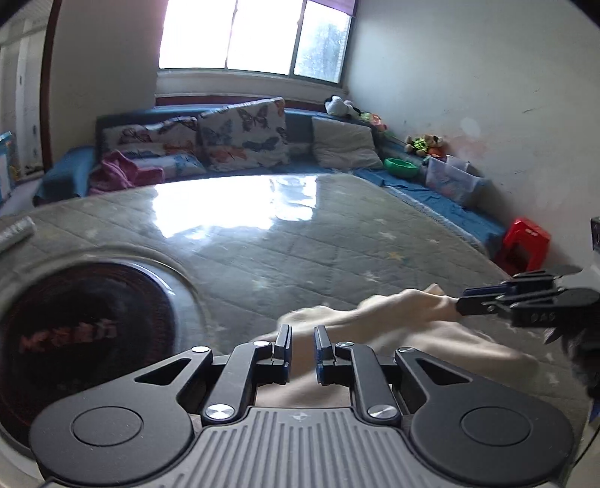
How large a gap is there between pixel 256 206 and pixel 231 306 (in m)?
0.215

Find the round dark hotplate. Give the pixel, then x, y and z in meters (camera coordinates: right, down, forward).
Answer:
(86, 319), at (-0.198, 0.050, 0.197)

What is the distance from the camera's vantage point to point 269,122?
5.420 ft

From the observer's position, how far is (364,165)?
1.964 m

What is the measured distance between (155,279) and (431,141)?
2.315 m

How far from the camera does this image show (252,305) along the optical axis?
24.8 centimetres

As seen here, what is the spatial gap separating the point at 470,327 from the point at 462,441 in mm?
255

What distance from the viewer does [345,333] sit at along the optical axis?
0.199m

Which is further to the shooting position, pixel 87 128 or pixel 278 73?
pixel 278 73

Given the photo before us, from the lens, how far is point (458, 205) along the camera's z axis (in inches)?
63.39

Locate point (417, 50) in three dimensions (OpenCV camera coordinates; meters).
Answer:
(1.057, -1.959, 1.812)

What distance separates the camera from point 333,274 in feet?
0.997

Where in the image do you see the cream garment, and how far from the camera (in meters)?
[405,330], 0.212 meters

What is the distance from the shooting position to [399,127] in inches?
90.98

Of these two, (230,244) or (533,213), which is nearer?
(230,244)

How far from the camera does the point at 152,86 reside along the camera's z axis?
1.323 metres

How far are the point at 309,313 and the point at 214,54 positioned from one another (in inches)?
106.52

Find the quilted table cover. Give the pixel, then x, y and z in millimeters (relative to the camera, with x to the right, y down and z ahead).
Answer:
(300, 240), at (-2, -31, 352)

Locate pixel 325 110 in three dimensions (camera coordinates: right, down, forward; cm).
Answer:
(22.2, -146.9, 235.2)

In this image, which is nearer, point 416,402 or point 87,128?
point 416,402
